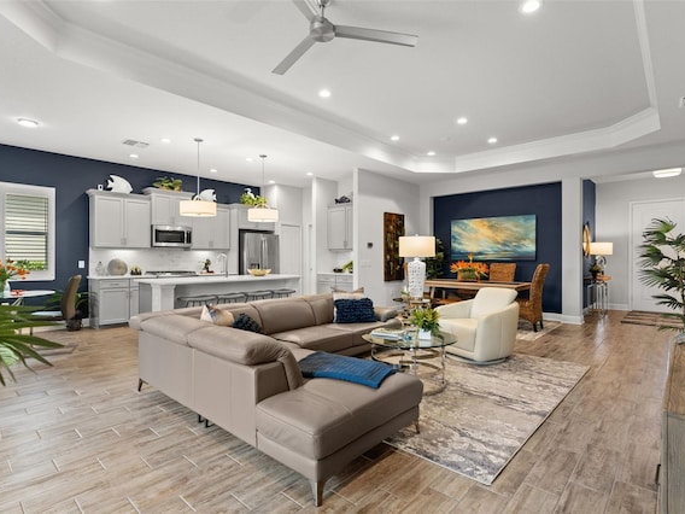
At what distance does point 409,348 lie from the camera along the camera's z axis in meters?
3.32

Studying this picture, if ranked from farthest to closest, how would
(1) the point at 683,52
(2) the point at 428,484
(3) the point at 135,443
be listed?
(1) the point at 683,52, (3) the point at 135,443, (2) the point at 428,484

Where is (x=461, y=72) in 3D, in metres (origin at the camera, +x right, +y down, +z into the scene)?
(1.27, -1.97, 4.13)

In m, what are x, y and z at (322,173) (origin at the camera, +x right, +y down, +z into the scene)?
(-0.39, -1.69, 7.84)

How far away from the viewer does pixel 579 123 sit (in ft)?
18.7

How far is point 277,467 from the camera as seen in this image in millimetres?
2363

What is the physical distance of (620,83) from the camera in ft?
14.3

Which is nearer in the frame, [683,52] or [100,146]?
[683,52]

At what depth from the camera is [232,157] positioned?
679 centimetres

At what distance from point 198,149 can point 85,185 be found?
7.92 ft

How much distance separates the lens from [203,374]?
2707 millimetres

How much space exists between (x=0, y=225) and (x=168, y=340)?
5.12m

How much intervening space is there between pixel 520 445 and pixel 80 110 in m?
5.61

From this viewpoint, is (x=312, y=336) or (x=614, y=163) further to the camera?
(x=614, y=163)

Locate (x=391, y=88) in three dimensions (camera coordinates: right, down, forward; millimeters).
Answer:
(575, -1966, 4529)

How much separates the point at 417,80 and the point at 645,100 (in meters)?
3.04

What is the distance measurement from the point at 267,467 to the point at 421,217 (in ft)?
24.2

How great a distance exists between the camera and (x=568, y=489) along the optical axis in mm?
2115

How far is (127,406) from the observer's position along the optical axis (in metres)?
3.30

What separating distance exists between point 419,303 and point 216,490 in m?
3.60

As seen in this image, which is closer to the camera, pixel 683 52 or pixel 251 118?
pixel 683 52

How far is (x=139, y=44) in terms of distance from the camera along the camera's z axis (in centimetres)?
369

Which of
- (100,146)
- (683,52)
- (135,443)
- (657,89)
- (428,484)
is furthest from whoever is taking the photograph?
(100,146)
